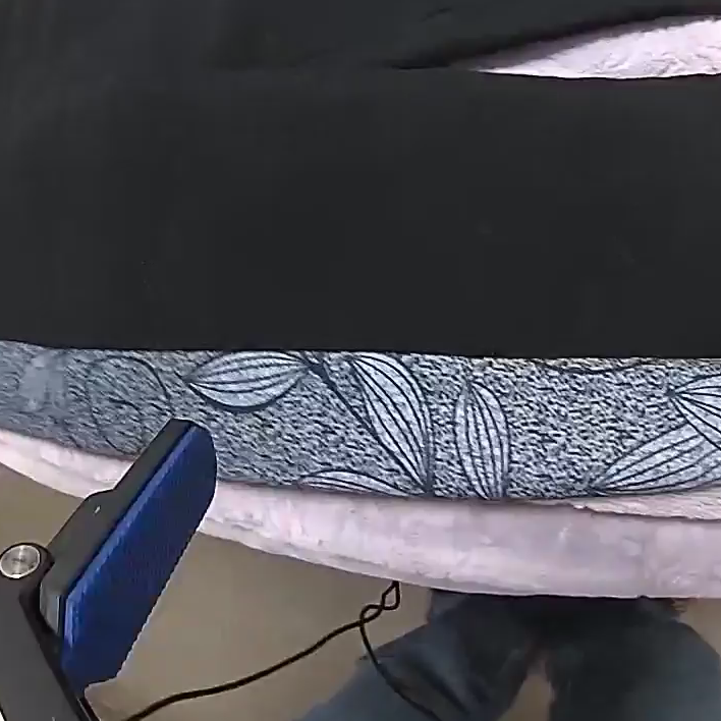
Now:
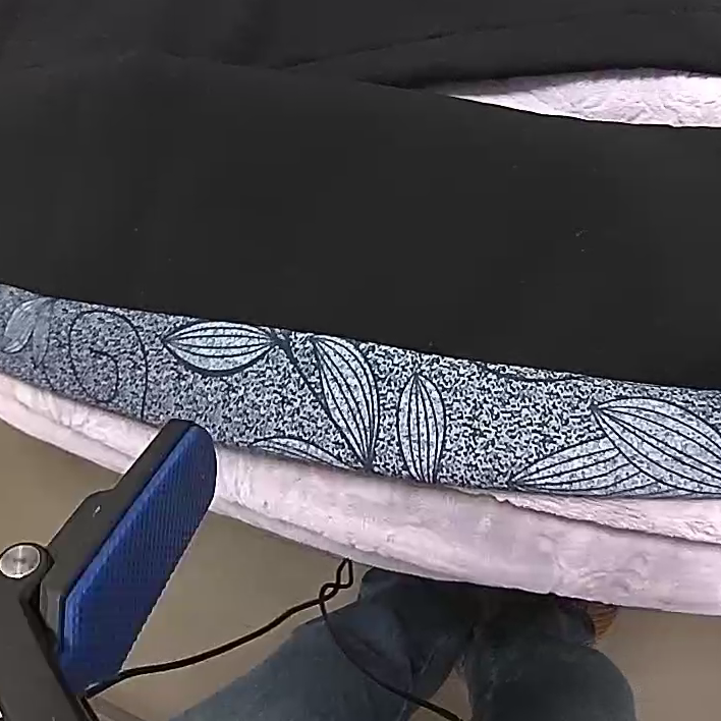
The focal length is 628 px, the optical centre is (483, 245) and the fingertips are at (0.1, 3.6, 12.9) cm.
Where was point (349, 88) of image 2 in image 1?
[353, 78]
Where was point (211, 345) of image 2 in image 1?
[238, 379]
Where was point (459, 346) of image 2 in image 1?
[513, 347]
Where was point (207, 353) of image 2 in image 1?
[235, 389]
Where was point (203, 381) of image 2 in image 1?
[235, 419]
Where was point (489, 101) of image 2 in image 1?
[508, 71]
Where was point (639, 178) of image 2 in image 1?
[677, 136]
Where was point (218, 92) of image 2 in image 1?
[210, 105]
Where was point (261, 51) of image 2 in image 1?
[255, 57]
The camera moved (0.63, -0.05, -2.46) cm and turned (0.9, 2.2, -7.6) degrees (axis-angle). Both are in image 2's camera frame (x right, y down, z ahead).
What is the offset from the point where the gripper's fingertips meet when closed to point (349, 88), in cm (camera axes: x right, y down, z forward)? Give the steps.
Same point in image 1: (353, 78)
Lens distortion: small
With the camera's turn undone = (353, 78) rotated by (-0.9, -2.2, 7.6) degrees = (351, 70)
Shift in y = 70 - 88 = -18 px
Pixels from centre = 70 - 245 = -175 px
Depth = (focal length · move down - pixels from centre · move ahead) / shift = (628 · (-0.05) - (-175) · (-2.46)) / (-18) = (-31.4 - 430.5) / (-18) = -461.9 / (-18) = 25.7 cm
Right of the camera ≈ -5.7 cm
Down from the camera ≈ -6.7 cm
Offset = (right, down, depth) - fingertips = (-5.7, -6.7, 25.7) - (0.1, 3.6, 12.9) = (-5.8, -10.3, 12.8) cm
Would the fingertips close on that exact spot? no
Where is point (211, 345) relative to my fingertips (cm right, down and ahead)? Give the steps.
Same point in image 1: (238, 379)
Lens distortion: too large to triangulate
Depth ≈ 23.8 cm
Right of the camera ≈ -11.1 cm
Down from the camera ≈ 4.1 cm
Offset = (right, down, depth) - fingertips = (-11.1, 4.1, 23.8) - (0.1, 3.6, 12.9) = (-11.2, 0.5, 10.9) cm
Would the fingertips close on that exact spot? no
